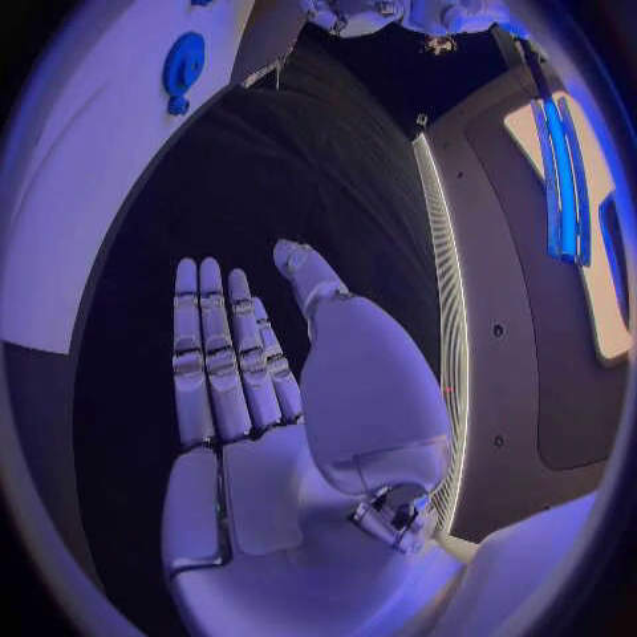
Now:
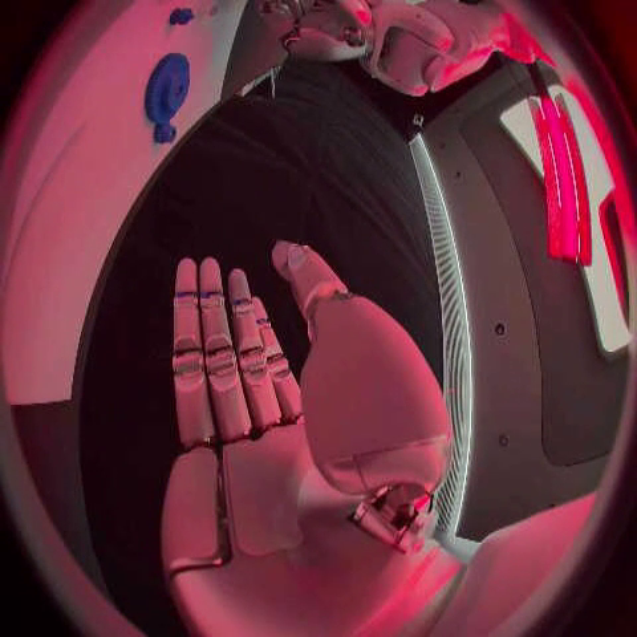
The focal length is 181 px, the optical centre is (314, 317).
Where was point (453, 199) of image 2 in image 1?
[454, 200]
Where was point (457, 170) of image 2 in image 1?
[459, 170]
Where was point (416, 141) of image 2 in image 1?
[419, 140]
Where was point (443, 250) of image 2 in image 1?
[443, 249]
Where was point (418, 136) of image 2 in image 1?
[421, 135]
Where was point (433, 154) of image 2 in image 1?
[435, 154]
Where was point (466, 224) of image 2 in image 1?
[467, 226]
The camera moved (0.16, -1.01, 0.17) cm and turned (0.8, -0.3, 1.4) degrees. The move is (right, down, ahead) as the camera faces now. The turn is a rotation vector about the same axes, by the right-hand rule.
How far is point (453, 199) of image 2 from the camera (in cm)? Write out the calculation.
In image 1: (454, 200)
Lens distortion: too large to triangulate
Depth by eye ≈ 156.9 cm
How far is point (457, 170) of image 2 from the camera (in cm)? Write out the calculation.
In image 1: (459, 170)
Lens distortion: too large to triangulate
Depth by eye ≈ 149.2 cm
